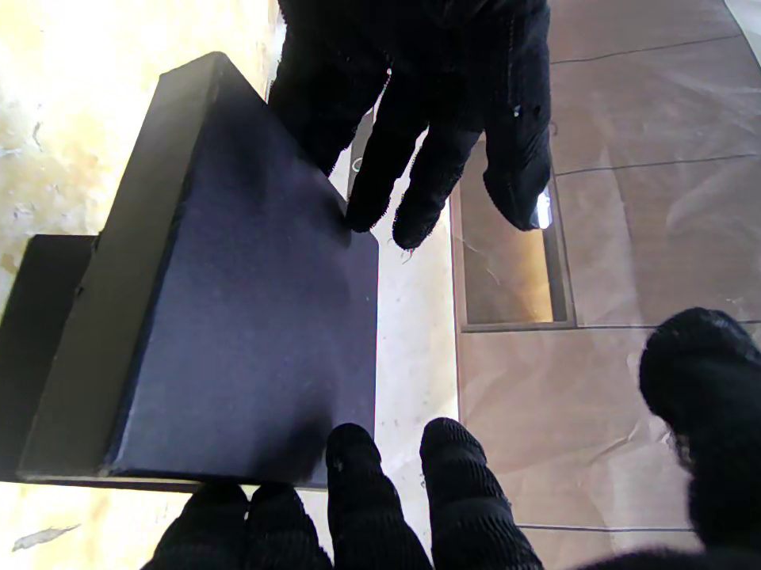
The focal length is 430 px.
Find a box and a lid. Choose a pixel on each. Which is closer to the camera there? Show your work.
Box: at (15, 348), depth ≈ 24.1 cm
Lid: at (246, 317), depth ≈ 12.3 cm
Compare the depths: 12.3 < 24.1
Answer: lid
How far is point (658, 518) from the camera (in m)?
0.491
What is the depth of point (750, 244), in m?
0.548
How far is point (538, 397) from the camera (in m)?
0.545
